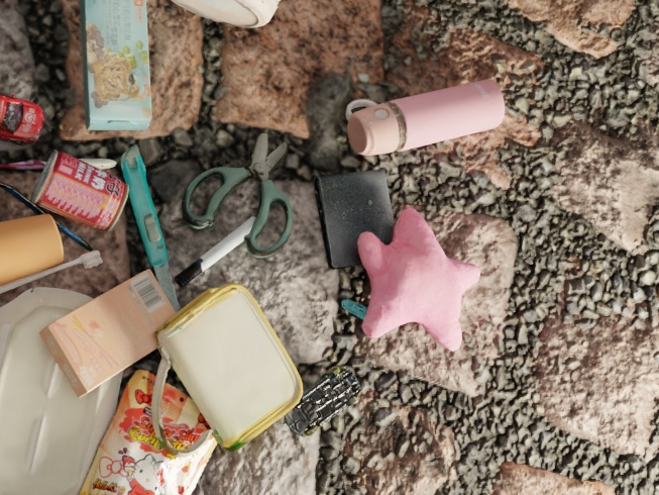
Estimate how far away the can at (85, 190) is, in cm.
105.3
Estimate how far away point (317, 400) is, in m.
1.087
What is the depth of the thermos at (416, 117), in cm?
119.0
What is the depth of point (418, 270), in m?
1.099
